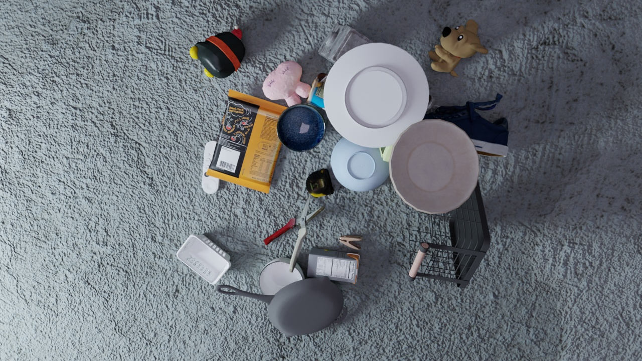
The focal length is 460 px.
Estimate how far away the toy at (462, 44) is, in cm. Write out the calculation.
Edge pixels: (430, 66), (477, 31)
True size ≈ 12.9 cm
Size in pixels = √((477 - 430)² + (66 - 31)²) = 59 px
Distance from the camera = focal length × true size / size in pixels = 460 × 12.9 / 59 = 100.6 cm
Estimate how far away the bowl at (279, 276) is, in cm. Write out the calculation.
Edge pixels: (259, 287), (299, 265)
True size ≈ 11.5 cm
Size in pixels = √((299 - 259)² + (287 - 265)²) = 46 px
Distance from the camera = focal length × true size / size in pixels = 460 × 11.5 / 46 = 115.0 cm
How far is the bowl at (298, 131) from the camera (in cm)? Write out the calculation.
Edge pixels: (276, 127), (325, 127)
True size ≈ 11.6 cm
Size in pixels = 325 - 276 = 49 px
Distance from the camera = focal length × true size / size in pixels = 460 × 11.6 / 49 = 108.9 cm
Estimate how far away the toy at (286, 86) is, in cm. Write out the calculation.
Edge pixels: (262, 87), (310, 87)
True size ≈ 11.5 cm
Size in pixels = 310 - 262 = 48 px
Distance from the camera = focal length × true size / size in pixels = 460 × 11.5 / 48 = 110.2 cm
